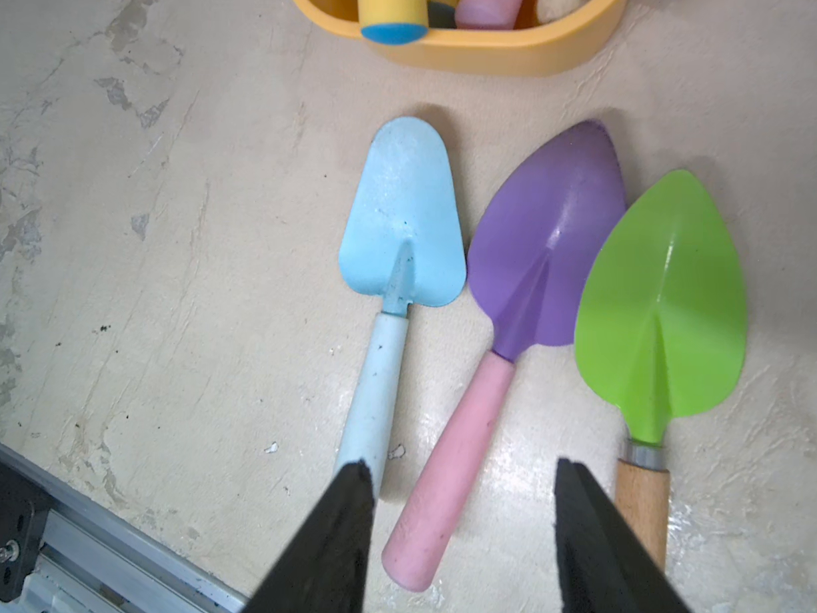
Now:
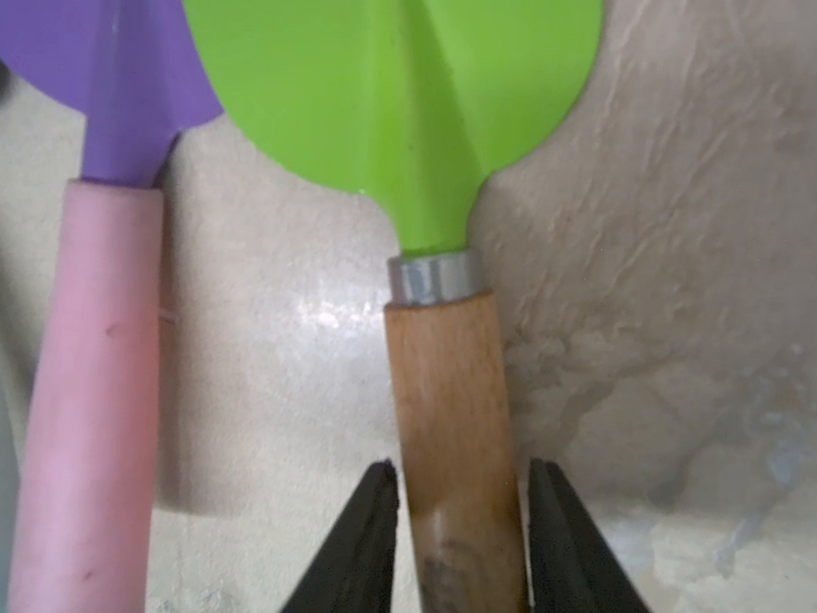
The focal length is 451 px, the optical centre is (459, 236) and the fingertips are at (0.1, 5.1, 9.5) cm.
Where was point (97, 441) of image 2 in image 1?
[466, 472]
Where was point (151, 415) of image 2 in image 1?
[478, 468]
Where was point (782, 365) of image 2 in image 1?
[795, 559]
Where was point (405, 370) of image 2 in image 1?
[626, 493]
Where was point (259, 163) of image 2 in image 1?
[563, 369]
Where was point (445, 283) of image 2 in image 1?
[649, 460]
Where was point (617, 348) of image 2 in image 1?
[714, 520]
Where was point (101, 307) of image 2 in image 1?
[488, 412]
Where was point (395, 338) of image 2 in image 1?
[620, 475]
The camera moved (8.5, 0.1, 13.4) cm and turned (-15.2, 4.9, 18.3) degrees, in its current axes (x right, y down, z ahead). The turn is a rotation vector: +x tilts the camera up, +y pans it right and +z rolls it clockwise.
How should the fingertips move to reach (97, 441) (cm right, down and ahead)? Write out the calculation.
Match in image 1: (466, 472)
Lens distortion: small
Corrected for the turn = (466, 472) rotated by (15.2, -4.9, -18.3) degrees = (478, 330)
Shift in x = 478 - 97 = 381 px
Pixels from centre = 478 - 459 = 19 px
Depth = (focal length * move right - pixels from centre * move ahead) / shift = (451 * 8.5 - 19 * 13.4) / 381 = (3833.5 - 254.6) / 381 = 3578.9 / 381 = 9.4 cm
Right of the camera ~ -7.6 cm
Down from the camera ~ 4.0 cm
From the fingertips = (right, down, depth) - fingertips = (-7.6, 4.0, 9.4) - (0.1, 5.1, 9.5) = (-7.7, -1.1, -0.1) cm
If I closed now, would that point be between the fingertips? no
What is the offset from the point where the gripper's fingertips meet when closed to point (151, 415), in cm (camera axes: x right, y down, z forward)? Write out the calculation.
Match in image 1: (478, 468)
Lens distortion: small
Corrected for the turn = (478, 468) rotated by (15.2, -4.9, -18.3) degrees = (487, 323)
Shift in x = 487 - 151 = 336 px
Pixels from centre = 487 - 459 = 28 px
Depth = (focal length * move right - pixels from centre * move ahead) / shift = (451 * 8.5 - 28 * 13.4) / 336 = (3833.5 - 375.2) / 336 = 3458.3 / 336 = 10.3 cm
Right of the camera ~ -7.1 cm
Down from the camera ~ 3.8 cm
From the fingertips = (right, down, depth) - fingertips = (-7.1, 3.8, 10.3) - (0.1, 5.1, 9.5) = (-7.2, -1.3, 0.8) cm
If I closed now, would that point be between the fingertips? no
